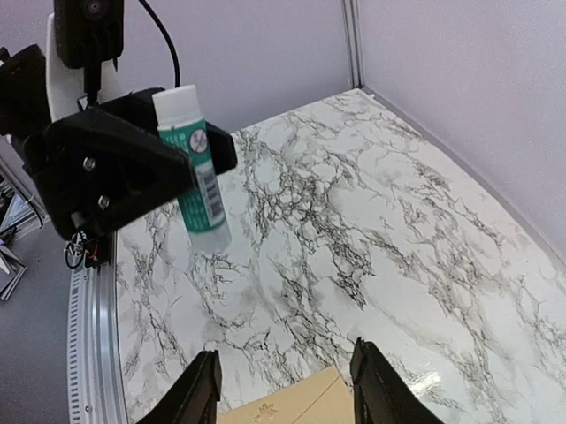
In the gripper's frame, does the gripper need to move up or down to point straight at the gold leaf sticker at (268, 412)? The gripper should go down.
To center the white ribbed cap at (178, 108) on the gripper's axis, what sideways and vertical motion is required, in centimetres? Move 3.7 cm left and 7.6 cm up.
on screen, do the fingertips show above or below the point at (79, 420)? The fingertips appear above the point at (79, 420) in the image.
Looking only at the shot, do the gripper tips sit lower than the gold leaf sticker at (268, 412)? No.
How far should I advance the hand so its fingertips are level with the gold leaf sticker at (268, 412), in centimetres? 12.1 cm along the approach axis.
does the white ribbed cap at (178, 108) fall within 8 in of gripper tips yes
